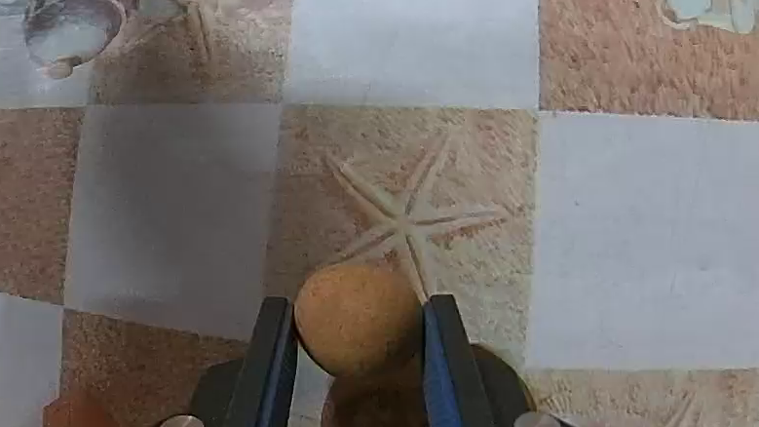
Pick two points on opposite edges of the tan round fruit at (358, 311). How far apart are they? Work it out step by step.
Real size ~ 2.2 cm
Endpoints: (358, 264), (358, 376)
Size in the image = 376 - 264 = 112 px
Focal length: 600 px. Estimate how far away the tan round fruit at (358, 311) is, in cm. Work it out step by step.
Distance from the camera = focal length * real size / size in the image = 600 * 2.2 / 112 = 11.8 cm
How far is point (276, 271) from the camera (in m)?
0.150
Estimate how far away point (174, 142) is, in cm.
16.3
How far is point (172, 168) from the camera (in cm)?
16.2
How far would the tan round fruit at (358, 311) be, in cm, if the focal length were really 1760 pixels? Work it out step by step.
Distance from the camera = focal length * real size / size in the image = 1760 * 2.2 / 112 = 34.6 cm
